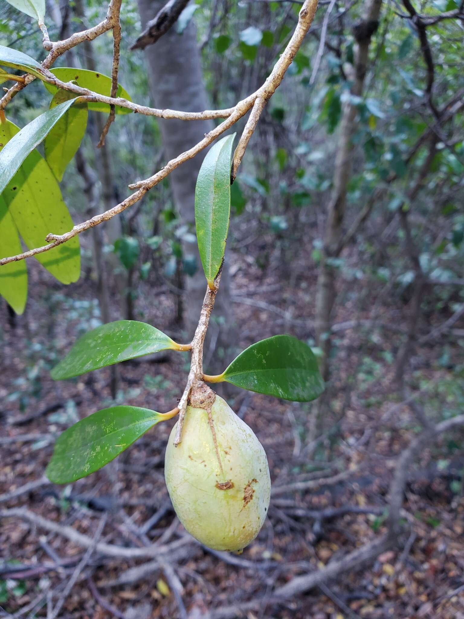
1. what depth is the elongated lanceolate leaf seen at 213,205 at
(A) 0.25 meters
(B) 0.10 meters
(C) 0.06 meters
(D) 0.16 meters
D
2. Find the depth of the pale yellow fruit seen at 217,477.
(A) 0.15 meters
(B) 0.08 meters
A
3. what depth is the yellow-green leaf seen at 65,134 at
(A) 0.21 meters
(B) 0.37 meters
A
4. Who's closer to the camera, the point at 43,214 or the point at 225,500?
(A) the point at 43,214
(B) the point at 225,500
B
5. Camera-to-point at 6,218 range?
(A) 0.32 meters
(B) 0.20 meters
(C) 0.13 meters
(D) 0.50 meters
B
